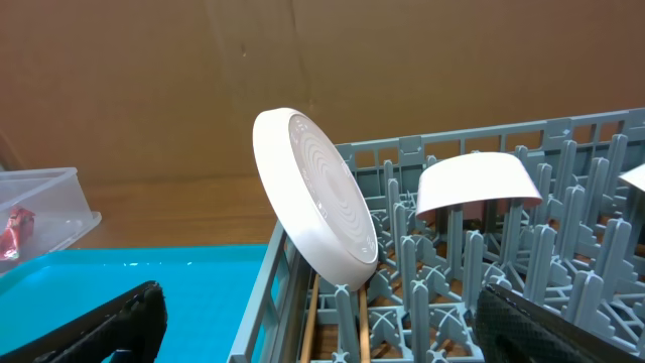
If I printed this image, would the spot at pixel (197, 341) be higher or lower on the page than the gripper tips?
The spot at pixel (197, 341) is lower in the image.
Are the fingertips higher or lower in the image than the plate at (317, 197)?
The fingertips are lower in the image.
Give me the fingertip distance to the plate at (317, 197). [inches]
I estimate 6.2 in.
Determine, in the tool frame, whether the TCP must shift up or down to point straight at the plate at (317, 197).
The gripper should go down.
